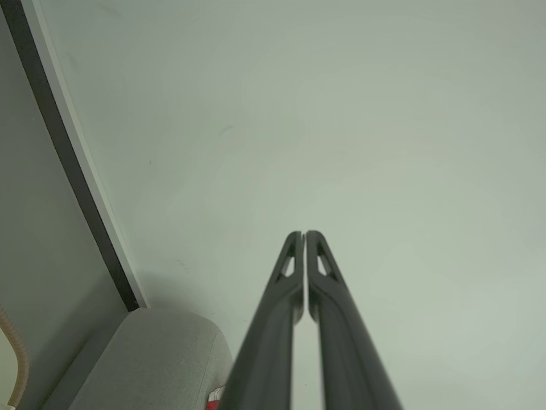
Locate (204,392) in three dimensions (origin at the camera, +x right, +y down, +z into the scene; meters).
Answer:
(-0.142, 0.386, 0.559)

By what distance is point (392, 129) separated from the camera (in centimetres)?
54.7

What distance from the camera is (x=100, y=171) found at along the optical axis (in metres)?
0.665

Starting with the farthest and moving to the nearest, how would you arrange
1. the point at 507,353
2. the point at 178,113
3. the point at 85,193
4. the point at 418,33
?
the point at 507,353 > the point at 85,193 > the point at 178,113 > the point at 418,33

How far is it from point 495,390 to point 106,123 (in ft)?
4.946

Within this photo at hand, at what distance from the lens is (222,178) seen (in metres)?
0.642

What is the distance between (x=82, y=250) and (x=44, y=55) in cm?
42.7

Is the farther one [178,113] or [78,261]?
[78,261]

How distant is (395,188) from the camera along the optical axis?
23.88 inches

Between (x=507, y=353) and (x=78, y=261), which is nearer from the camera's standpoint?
(x=78, y=261)

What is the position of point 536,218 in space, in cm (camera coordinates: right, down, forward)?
(62.1, 3.0, 58.6)

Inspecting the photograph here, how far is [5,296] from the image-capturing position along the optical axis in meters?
0.509

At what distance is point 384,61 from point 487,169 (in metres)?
0.323

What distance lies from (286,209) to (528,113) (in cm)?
53.2

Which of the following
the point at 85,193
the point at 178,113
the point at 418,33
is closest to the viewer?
the point at 418,33

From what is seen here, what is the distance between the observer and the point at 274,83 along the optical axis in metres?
0.534

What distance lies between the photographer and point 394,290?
745 millimetres

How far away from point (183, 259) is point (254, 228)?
8.98 inches

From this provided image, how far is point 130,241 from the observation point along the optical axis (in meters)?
0.758

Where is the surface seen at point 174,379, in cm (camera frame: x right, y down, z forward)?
(-19.8, 35.1, 55.2)

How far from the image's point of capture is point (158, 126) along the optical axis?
23.55 inches

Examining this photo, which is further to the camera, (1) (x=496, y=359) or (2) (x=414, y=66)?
(1) (x=496, y=359)

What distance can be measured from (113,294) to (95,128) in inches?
18.55
